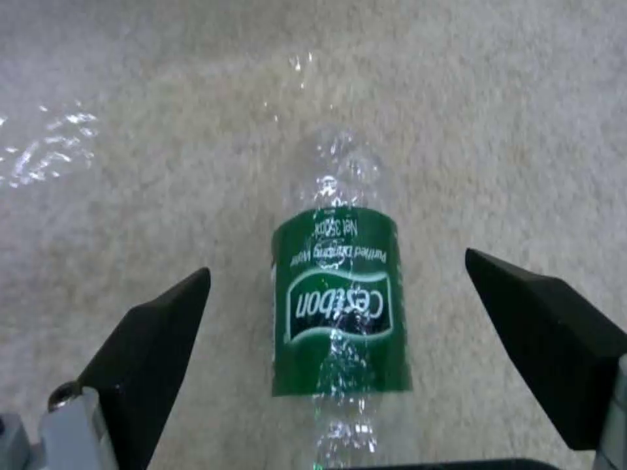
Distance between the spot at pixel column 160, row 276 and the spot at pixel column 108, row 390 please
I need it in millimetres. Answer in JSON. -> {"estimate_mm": 105}
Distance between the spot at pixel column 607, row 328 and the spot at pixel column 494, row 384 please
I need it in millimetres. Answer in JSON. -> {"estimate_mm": 113}
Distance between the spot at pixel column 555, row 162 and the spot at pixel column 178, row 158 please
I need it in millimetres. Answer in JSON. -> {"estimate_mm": 267}
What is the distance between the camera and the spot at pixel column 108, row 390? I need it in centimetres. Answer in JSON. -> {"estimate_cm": 6.9}
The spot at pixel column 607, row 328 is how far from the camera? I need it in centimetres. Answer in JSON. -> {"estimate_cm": 7.9}
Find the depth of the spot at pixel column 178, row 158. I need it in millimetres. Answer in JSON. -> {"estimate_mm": 192}
